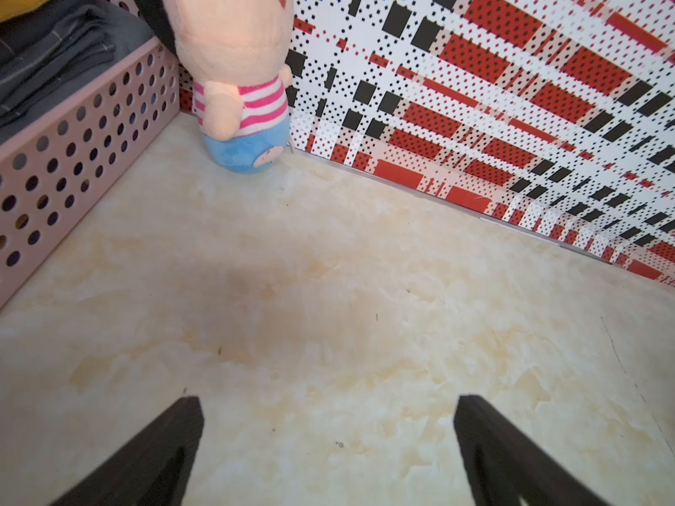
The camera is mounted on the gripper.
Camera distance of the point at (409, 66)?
Its depth is about 29.7 centimetres.

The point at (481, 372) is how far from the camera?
That's 26.6 centimetres.

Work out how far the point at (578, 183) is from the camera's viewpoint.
It's 41.6 centimetres away.

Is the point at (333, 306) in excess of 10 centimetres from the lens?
yep

